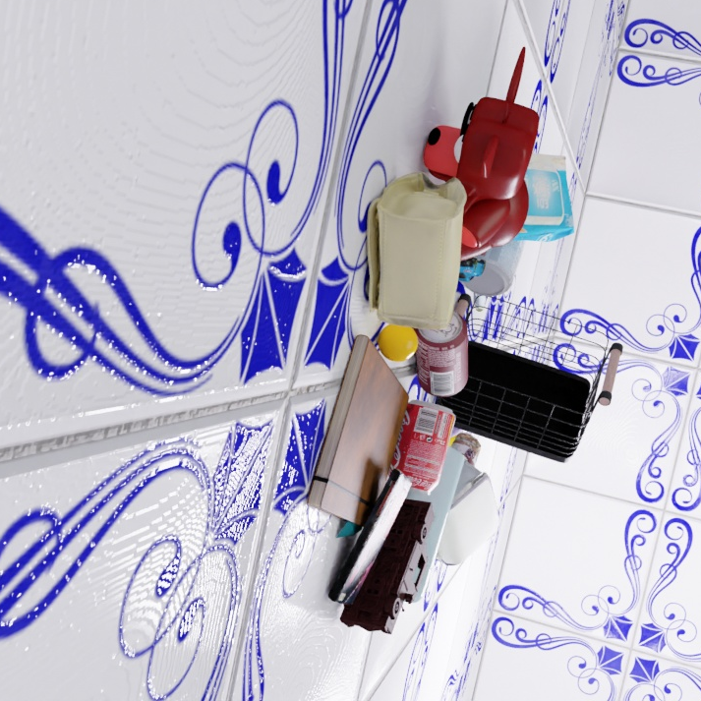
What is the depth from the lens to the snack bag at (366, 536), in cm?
97.7
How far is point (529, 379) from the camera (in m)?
1.217
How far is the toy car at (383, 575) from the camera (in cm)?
106.0
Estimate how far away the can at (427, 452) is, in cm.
108.6
